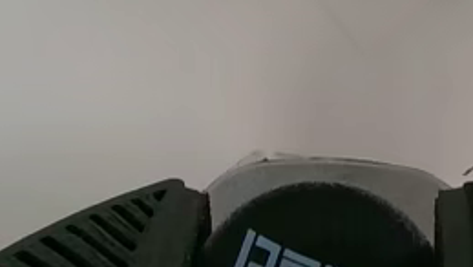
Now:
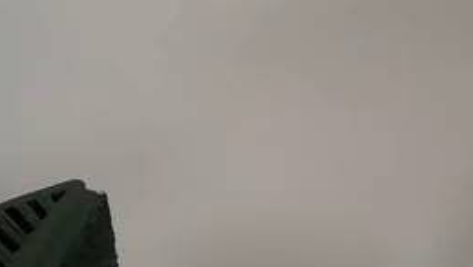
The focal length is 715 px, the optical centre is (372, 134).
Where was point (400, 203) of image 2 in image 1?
[209, 93]
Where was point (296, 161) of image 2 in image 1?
[74, 68]
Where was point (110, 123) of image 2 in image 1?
out of view
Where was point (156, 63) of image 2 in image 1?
out of view
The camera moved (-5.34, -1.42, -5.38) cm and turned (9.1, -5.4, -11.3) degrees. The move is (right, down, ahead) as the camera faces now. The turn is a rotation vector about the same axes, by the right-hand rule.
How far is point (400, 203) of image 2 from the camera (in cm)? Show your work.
In image 1: (209, 93)
Lens distortion: small
With the camera's turn undone = (209, 93) rotated by (-9.1, 5.4, 11.3) degrees = (278, 182)
Disparity in x = 278 - 400 = -122 px
Pixels from centre = 278 - 372 = -94 px
Depth = (focal length × move right - pixels from centre × move ahead) / disparity = (715 × (-5.34) - (-94) × (-5.38)) / (-122) = (-3818.1 - 505.72) / (-122) = -4323.82 / (-122) = 35.4 cm
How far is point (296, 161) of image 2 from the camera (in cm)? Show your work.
In image 1: (74, 68)
Lens distortion: small
With the camera's turn undone = (74, 68) rotated by (-9.1, 5.4, 11.3) degrees = (159, 133)
Disparity in x = 159 - 296 = -137 px
Pixels from centre = 159 - 372 = -213 px
Depth = (focal length × move right - pixels from centre × move ahead) / disparity = (715 × (-5.34) - (-213) × (-5.38)) / (-137) = (-3818.1 - 1145.94) / (-137) = -4964.04 / (-137) = 36.2 cm
